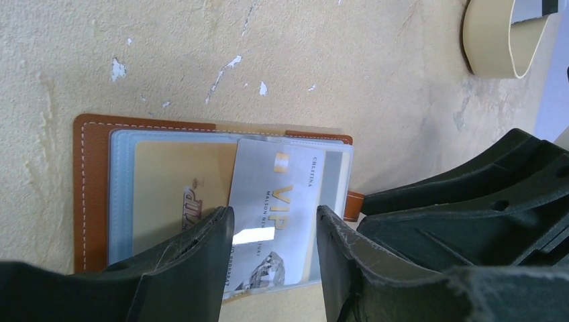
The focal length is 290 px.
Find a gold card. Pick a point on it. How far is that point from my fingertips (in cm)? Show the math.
Where the fingertips would meet: pixel (273, 212), depth ≈ 14.8 cm
Gold card: pixel (182, 169), depth ≈ 13.4 cm
Ahead = object depth − fingertip depth = 13.4 − 14.8 = -1.4 cm
Right of the fingertips ≈ -4.2 cm
Down from the fingertips ≈ -2.2 cm
Total distance = √(ahead² + right² + down²) = √((-1.4)² + (-4.2)² + (-2.2)²) = 4.9 cm
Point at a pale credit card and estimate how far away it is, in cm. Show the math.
Position in the image: (277, 171)
Edges: (262, 287), (281, 143)
Size in pixels = √((281 − 262)² + (287 − 143)²) = 145 px
True size ≈ 8.5 cm
Distance from the camera = focal length × true size ÷ size in pixels = 290 × 8.5 ÷ 145 = 17.0 cm
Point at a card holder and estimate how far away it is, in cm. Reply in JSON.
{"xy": [93, 127], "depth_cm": 11.4}
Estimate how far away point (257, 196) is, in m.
0.158
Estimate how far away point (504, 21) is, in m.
0.257
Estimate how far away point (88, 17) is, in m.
0.107
